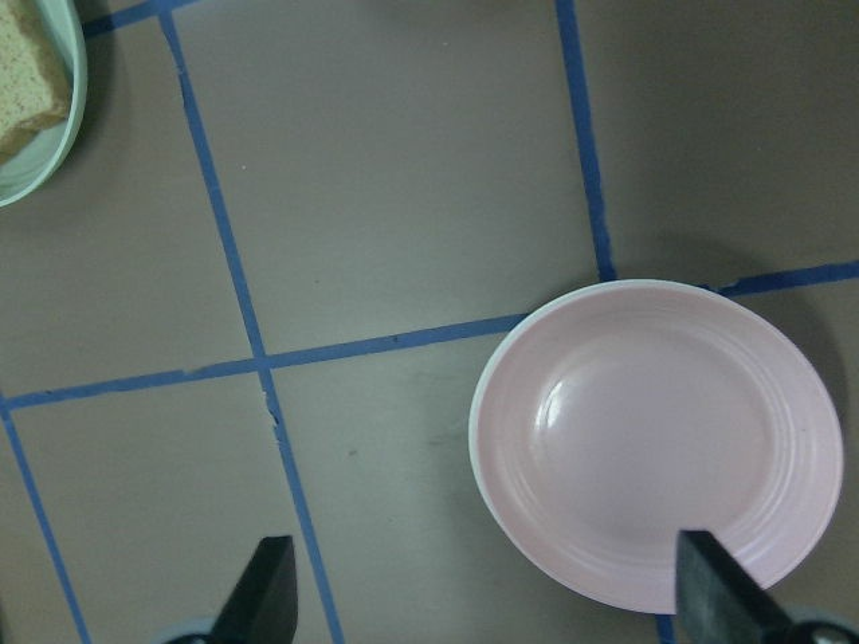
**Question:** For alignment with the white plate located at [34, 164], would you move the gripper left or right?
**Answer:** left

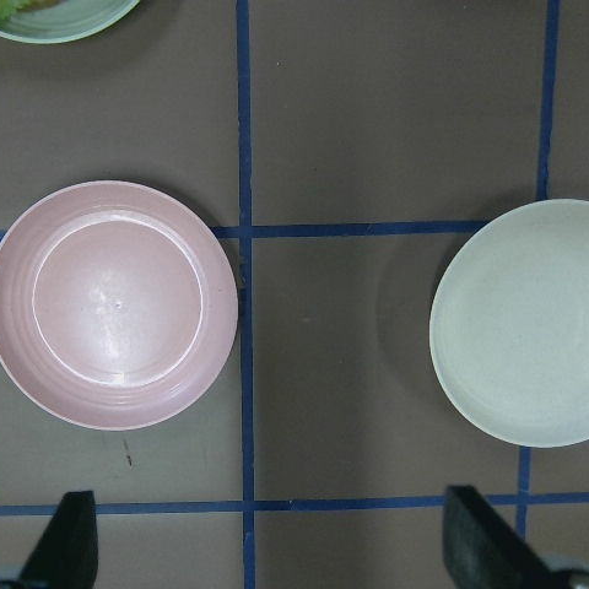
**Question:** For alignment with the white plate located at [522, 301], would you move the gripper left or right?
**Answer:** right

